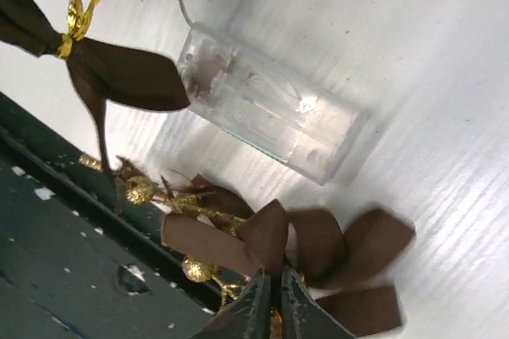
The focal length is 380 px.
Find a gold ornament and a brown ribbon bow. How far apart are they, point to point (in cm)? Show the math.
Gold ornament: pixel (199, 272), depth ~ 17.4 cm
Brown ribbon bow: pixel (337, 259), depth ~ 16.3 cm
Gap across the image ~ 6.2 cm
Depth gap = 17.4 - 16.3 = 1.1 cm
Total distance = sqrt(gap across the image**2 + depth gap**2) = sqrt(6.2**2 + 1.1**2) = 6.3 cm
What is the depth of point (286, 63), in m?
0.163
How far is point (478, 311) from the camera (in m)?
0.172
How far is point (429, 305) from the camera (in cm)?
17.6
